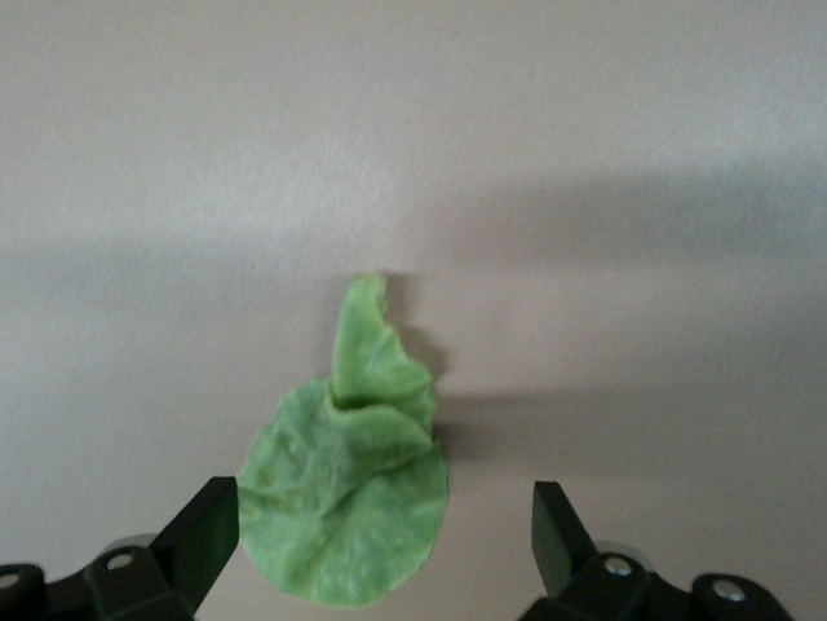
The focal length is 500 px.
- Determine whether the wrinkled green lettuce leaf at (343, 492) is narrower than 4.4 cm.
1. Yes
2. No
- 2
